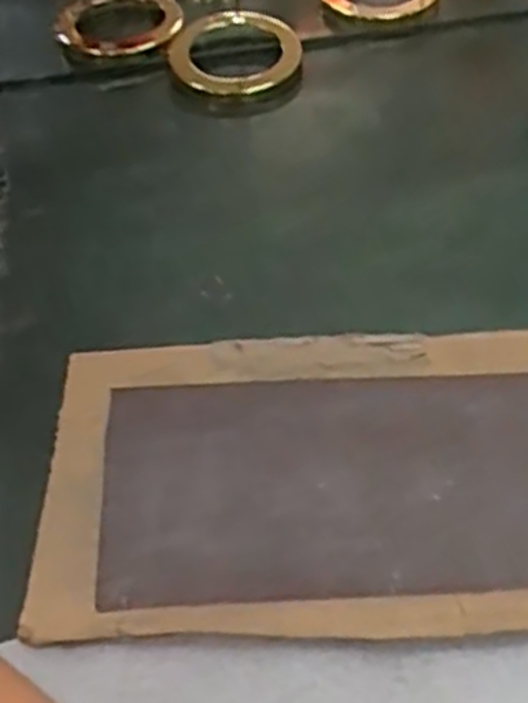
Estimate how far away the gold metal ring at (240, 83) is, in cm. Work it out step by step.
Edge pixels: (166, 53), (302, 53)
True size: about 8.2 cm
Apparent size = 302 - 166 = 136 px
Focal length: about 890 px
Distance from the camera = focal length * true size / apparent size = 890 * 8.2 / 136 = 53.7 cm
